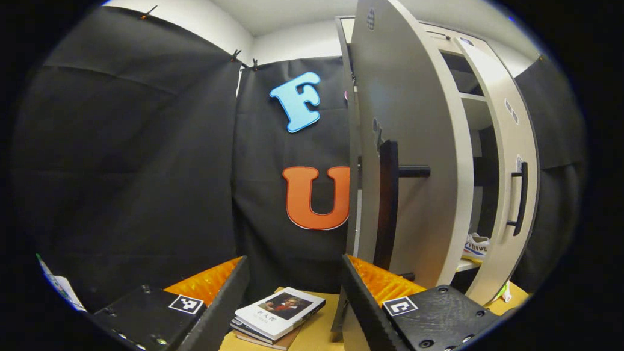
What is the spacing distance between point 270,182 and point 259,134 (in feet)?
0.88

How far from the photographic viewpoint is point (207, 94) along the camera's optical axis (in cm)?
68.7

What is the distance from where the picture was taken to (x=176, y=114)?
55.1 cm

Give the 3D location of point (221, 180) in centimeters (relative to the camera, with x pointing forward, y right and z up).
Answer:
(77.0, -39.4, -2.4)

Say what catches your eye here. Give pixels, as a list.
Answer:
- white shoe (476, 245)

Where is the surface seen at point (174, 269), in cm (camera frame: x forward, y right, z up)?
(49.8, -50.9, -40.3)

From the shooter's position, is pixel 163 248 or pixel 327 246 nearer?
pixel 163 248

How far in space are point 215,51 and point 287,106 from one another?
0.52 meters

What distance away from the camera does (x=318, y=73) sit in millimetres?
883

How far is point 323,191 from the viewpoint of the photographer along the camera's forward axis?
2.677ft

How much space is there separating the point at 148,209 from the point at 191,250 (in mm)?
255

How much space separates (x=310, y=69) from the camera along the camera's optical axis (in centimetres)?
90.0

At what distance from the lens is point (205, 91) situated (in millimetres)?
670

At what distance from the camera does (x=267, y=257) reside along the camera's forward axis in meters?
0.83

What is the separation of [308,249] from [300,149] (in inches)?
20.08

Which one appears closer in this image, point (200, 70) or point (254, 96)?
point (200, 70)

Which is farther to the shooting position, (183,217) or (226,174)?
(226,174)

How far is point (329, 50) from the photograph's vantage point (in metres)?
1.29
